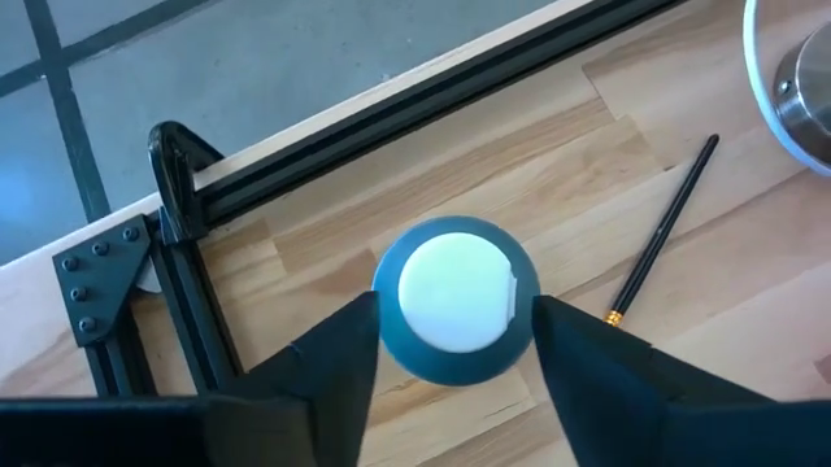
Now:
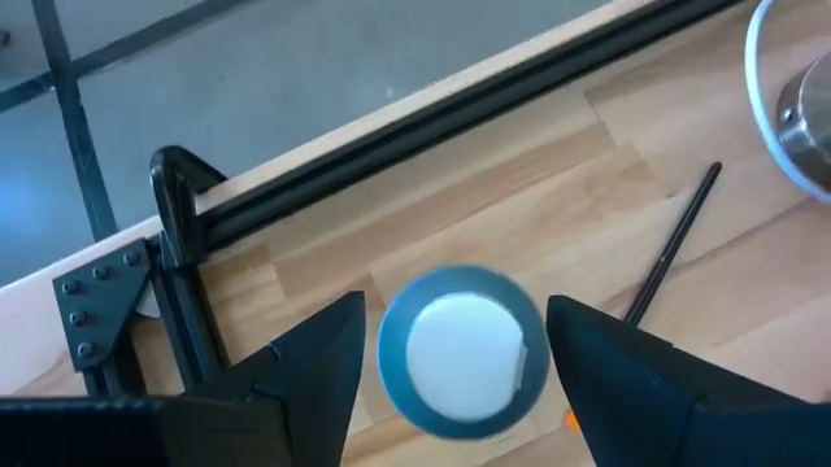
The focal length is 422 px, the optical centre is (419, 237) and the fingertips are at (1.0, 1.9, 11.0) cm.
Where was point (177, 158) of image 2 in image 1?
[174, 134]
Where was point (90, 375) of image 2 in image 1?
[92, 350]
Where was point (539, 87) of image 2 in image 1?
[537, 61]
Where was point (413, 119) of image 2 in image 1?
[410, 93]
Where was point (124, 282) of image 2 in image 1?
[124, 257]
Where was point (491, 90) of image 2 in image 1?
[489, 64]
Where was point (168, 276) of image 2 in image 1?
[168, 252]
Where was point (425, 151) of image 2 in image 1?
[422, 126]
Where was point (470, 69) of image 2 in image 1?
[468, 43]
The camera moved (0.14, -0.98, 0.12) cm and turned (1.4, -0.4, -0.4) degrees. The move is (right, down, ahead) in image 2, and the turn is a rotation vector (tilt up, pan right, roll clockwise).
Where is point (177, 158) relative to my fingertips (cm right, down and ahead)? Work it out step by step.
Match in image 1: (174, 134)
Lens distortion: small, but the shift is too small to rely on once the turn is undone
Estimated depth ≈ 25.5 cm
Right of the camera ≈ -14.8 cm
Down from the camera ≈ -4.8 cm
From the fingertips = (right, down, depth) - fingertips = (-14.8, -4.8, 25.5) - (1.0, 1.9, 11.0) = (-15.8, -6.7, 14.5) cm
Is that point where the fingertips would close? no
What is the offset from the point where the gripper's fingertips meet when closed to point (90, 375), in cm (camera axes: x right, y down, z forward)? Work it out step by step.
Match in image 1: (92, 350)
Lens distortion: small
Without the rotation = (92, 350) rotated by (-1.4, 0.4, 0.4) degrees = (94, 358)
Shift in y = 358 - 375 = -17 px
Pixels from centre = 358 - 237 = 121 px
Depth = (focal length × move down - pixels from centre × move ahead) / shift = (422 × (-0.98) - 121 × 0.12) / (-17) = (-413.56 - 14.52) / (-17) = -428.08 / (-17) = 25.2 cm
Right of the camera ≈ -19.9 cm
Down from the camera ≈ 8.4 cm
From the fingertips = (right, down, depth) - fingertips = (-19.9, 8.4, 25.2) - (1.0, 1.9, 11.0) = (-20.9, 6.5, 14.2) cm
Is that point where the fingertips would close? no
